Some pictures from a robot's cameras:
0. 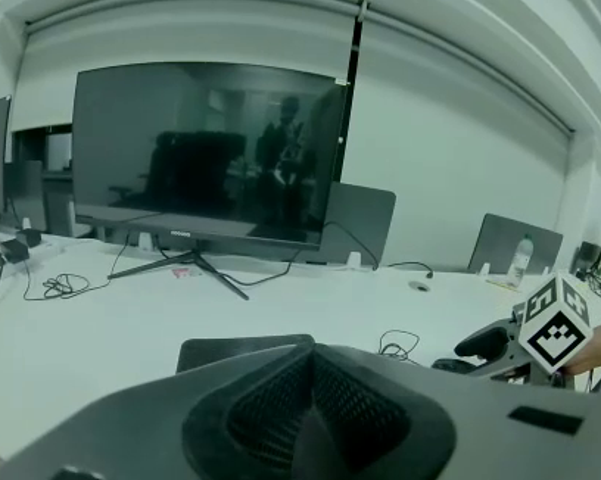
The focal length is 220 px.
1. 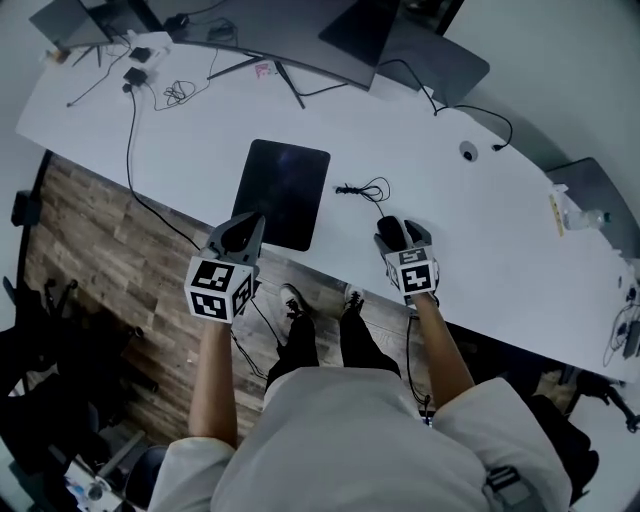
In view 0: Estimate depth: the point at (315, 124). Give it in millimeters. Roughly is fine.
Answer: roughly 405 mm
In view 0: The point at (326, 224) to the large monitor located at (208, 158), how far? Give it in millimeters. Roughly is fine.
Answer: roughly 352 mm
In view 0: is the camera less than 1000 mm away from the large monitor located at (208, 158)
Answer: yes
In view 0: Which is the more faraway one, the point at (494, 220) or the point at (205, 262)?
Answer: the point at (494, 220)
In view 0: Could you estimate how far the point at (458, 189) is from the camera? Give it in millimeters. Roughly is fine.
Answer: roughly 917 mm
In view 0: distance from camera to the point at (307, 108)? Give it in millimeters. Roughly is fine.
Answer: roughly 392 mm
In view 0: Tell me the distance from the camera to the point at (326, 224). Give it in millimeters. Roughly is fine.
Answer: roughly 620 mm
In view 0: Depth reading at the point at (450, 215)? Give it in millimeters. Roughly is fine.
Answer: roughly 953 mm
